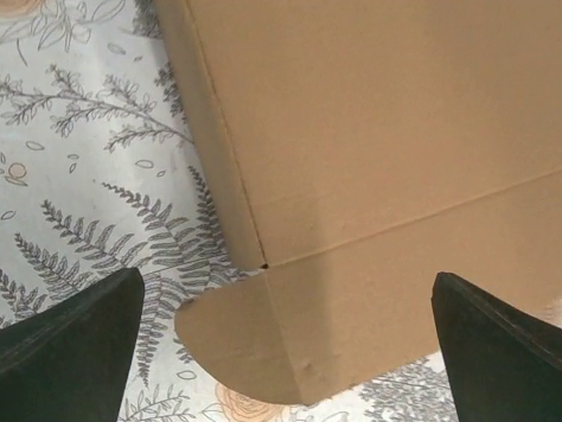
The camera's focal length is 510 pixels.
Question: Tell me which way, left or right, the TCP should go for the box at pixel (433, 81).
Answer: Right.

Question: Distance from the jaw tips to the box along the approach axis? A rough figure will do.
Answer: 12 centimeters.

